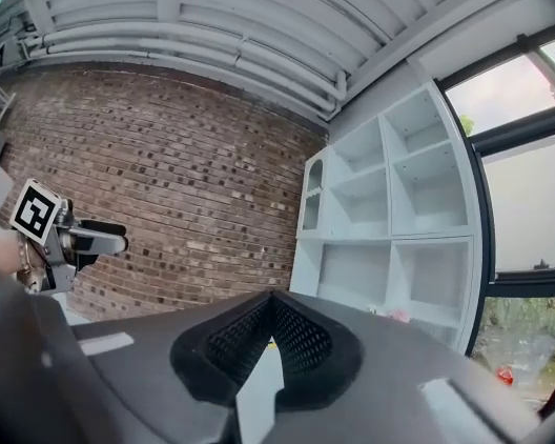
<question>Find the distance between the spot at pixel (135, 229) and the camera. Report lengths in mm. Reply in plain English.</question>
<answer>Somewhere near 815 millimetres.</answer>
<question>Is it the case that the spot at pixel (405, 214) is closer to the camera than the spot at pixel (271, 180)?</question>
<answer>yes</answer>
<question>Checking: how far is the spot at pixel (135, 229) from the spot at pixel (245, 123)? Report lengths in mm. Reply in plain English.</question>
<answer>My estimate is 1165 millimetres.</answer>
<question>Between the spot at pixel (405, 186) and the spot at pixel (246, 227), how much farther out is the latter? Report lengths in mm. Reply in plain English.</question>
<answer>Approximately 535 millimetres.</answer>
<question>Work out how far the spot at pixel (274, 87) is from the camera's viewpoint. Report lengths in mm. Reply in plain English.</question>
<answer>About 1155 millimetres.</answer>
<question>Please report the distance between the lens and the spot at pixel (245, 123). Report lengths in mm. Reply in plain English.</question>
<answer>That's 1189 millimetres.</answer>
